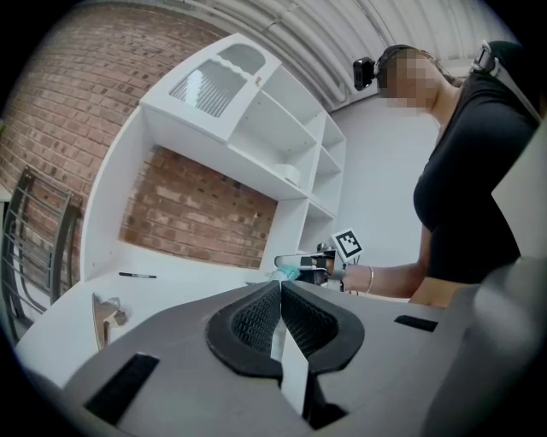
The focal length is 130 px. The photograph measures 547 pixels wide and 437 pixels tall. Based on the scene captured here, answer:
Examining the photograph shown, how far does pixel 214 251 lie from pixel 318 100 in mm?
1825

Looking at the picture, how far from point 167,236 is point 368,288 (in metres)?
0.77

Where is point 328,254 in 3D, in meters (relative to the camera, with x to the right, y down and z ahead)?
(0.106, 0.077, 0.255)

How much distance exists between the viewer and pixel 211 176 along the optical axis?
24.11 inches

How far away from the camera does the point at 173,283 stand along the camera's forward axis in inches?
15.13

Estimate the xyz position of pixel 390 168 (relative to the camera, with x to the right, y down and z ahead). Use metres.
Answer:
(0.842, -0.373, 0.755)

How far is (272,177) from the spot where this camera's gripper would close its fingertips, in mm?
442

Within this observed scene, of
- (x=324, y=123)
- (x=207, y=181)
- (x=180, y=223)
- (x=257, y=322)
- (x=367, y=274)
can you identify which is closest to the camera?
(x=257, y=322)

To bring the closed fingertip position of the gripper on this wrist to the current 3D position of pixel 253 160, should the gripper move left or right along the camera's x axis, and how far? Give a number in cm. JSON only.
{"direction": "left", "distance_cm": 9.1}

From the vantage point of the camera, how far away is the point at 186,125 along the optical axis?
0.28m

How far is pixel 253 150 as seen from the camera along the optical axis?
0.67 m

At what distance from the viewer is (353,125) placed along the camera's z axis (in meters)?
1.08

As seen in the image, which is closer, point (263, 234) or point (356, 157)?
point (263, 234)

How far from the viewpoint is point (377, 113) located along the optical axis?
2.962ft

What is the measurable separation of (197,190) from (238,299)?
65.3cm

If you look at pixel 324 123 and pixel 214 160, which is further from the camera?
pixel 324 123

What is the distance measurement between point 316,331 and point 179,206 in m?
0.69

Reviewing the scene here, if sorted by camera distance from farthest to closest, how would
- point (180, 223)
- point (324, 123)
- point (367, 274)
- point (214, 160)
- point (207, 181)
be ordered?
point (324, 123) → point (207, 181) → point (180, 223) → point (214, 160) → point (367, 274)

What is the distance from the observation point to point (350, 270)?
24.8cm

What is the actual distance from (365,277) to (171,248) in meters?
0.75

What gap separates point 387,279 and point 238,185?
2.449 feet

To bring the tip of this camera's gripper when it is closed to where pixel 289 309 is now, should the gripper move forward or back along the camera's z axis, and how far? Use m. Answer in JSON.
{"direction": "back", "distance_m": 0.018}

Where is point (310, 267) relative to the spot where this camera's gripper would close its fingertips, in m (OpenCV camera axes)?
(0.058, 0.046, 0.137)

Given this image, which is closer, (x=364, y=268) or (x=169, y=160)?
(x=364, y=268)

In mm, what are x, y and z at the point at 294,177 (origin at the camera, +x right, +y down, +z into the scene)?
(70, -168, 523)

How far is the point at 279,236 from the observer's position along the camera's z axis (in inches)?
26.27

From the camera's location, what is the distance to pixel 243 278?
645 millimetres
